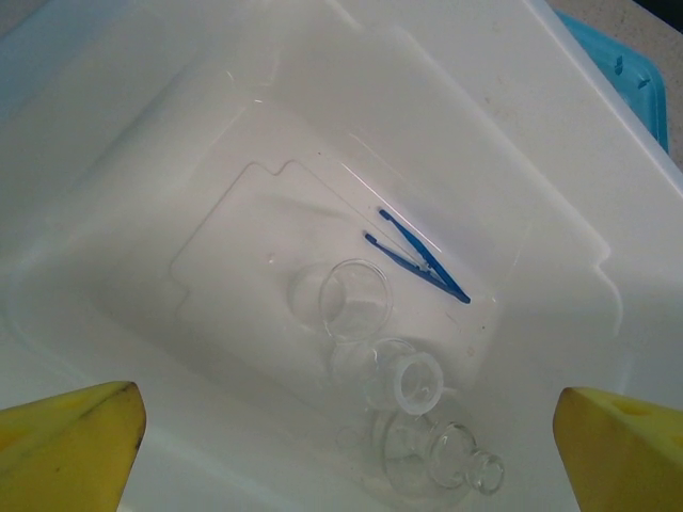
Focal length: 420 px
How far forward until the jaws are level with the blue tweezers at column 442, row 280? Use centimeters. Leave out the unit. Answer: 23.3
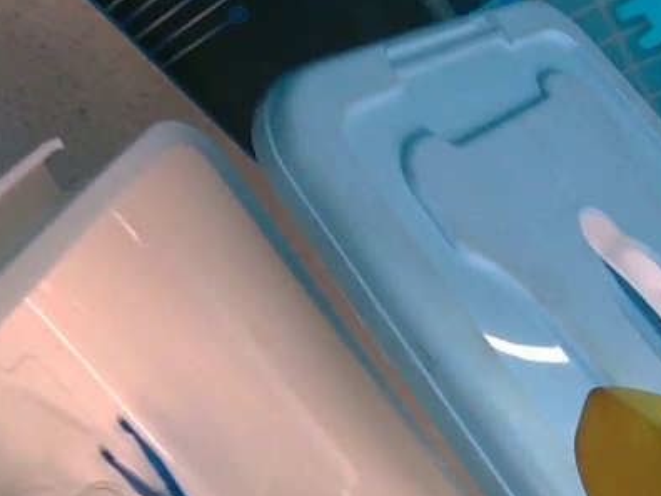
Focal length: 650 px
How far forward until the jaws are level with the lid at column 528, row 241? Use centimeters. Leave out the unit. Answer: 14.2
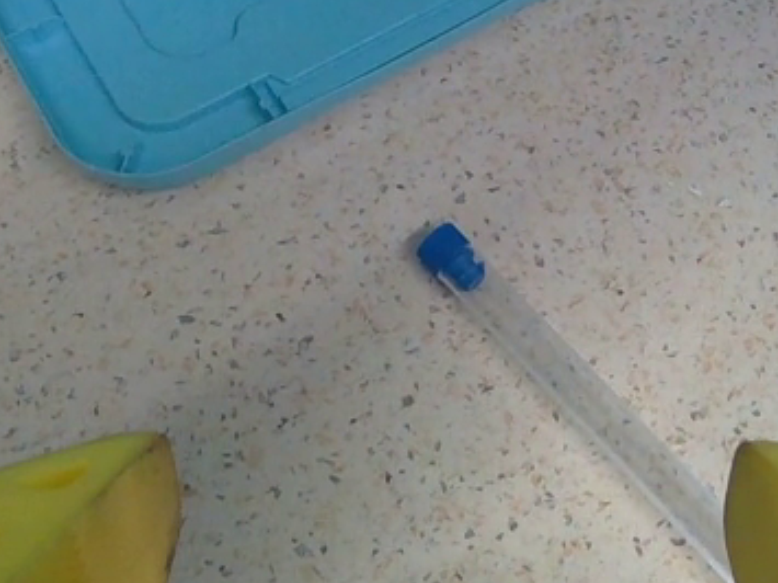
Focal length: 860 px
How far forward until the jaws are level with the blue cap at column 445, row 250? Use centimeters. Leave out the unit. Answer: 16.1
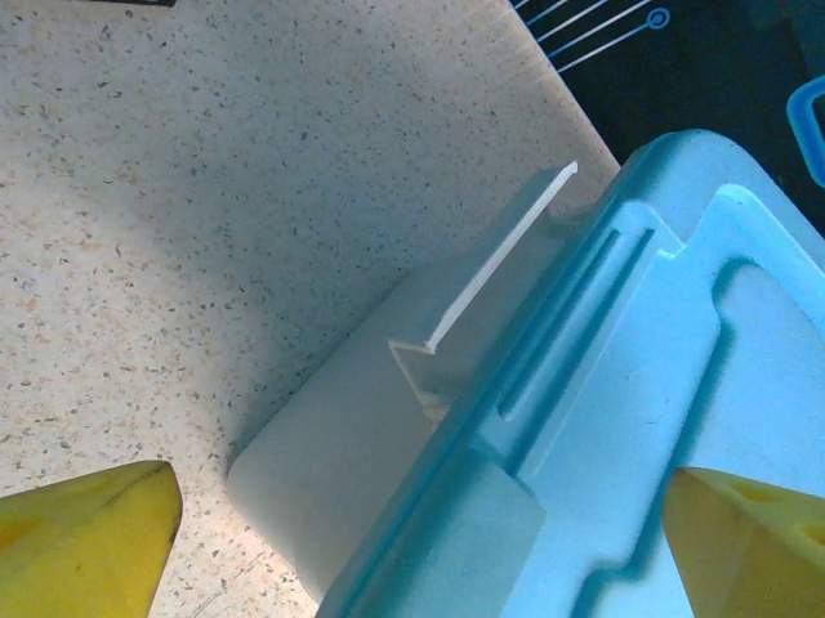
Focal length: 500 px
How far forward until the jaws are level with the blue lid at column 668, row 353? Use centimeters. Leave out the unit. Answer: 6.2
